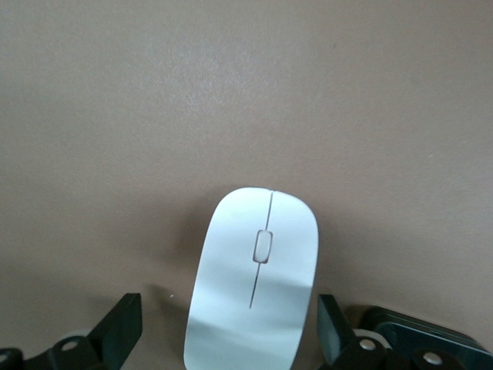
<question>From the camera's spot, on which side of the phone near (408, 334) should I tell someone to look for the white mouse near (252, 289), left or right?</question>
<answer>left</answer>
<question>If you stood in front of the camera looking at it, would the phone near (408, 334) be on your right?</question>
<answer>no</answer>
